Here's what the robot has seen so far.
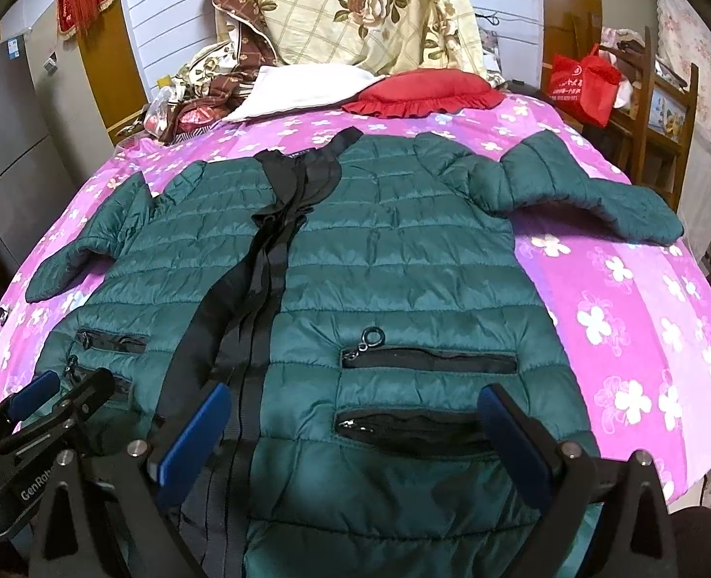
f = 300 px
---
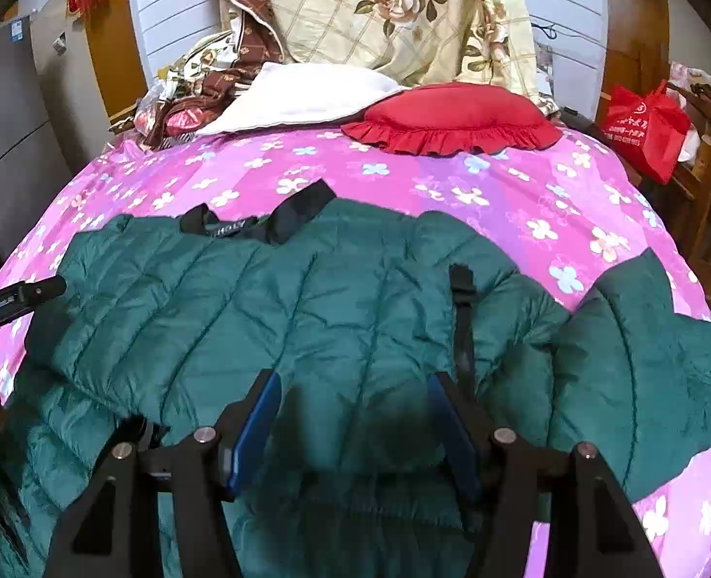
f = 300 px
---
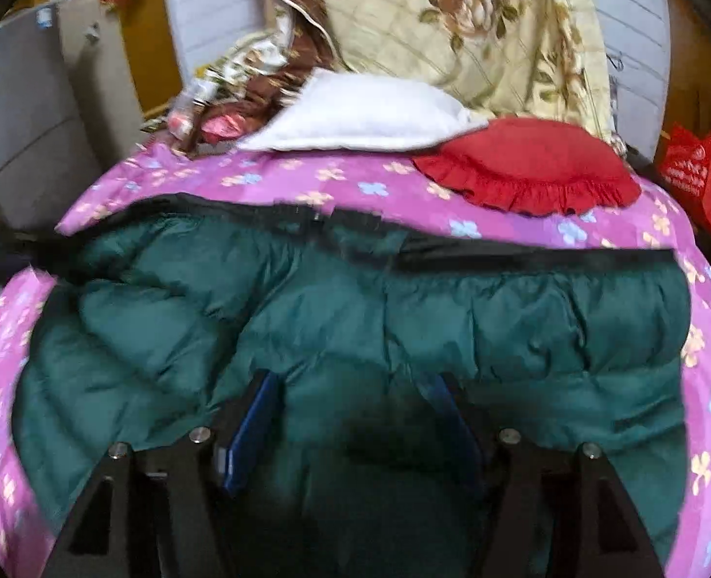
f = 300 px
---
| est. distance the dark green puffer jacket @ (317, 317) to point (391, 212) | 0.229 m |
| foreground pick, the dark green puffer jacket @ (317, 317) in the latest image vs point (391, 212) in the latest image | the dark green puffer jacket @ (317, 317) in the latest image |
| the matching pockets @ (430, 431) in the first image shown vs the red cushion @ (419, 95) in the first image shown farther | the red cushion |
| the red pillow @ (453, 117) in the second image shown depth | 0.403 m |
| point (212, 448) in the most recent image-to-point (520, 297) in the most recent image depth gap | 0.068 m |
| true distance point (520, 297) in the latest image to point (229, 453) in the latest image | 0.142 m |
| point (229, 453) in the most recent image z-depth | 0.066 m |
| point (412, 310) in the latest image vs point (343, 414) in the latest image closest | point (343, 414) in the latest image |
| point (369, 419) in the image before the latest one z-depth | 0.131 m |
